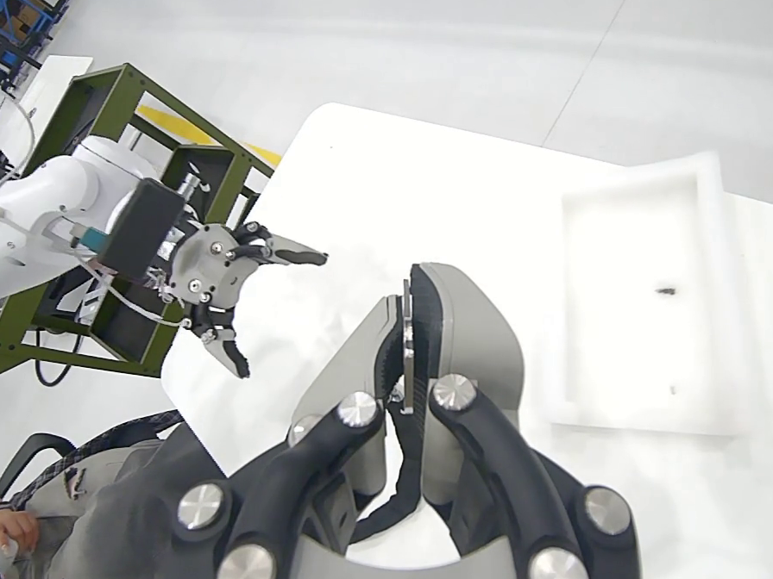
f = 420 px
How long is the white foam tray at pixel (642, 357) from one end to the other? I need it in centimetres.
25.2
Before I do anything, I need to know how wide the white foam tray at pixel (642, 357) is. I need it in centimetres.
15.7
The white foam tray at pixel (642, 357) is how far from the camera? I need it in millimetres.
380
